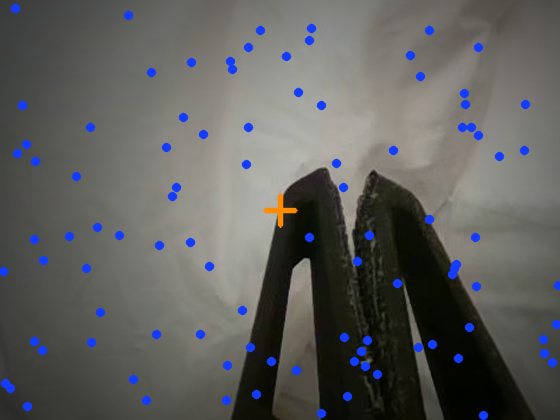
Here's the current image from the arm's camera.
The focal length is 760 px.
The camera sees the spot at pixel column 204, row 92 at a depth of 346 mm.
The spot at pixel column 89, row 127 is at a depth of 335 mm.
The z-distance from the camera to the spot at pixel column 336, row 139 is 335 mm.
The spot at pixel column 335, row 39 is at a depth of 344 mm.
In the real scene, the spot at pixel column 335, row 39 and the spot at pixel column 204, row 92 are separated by 63 mm, point to point.
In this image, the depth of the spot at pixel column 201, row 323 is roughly 333 mm.
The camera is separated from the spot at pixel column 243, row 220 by 335 mm.
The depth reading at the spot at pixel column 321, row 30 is 347 mm.
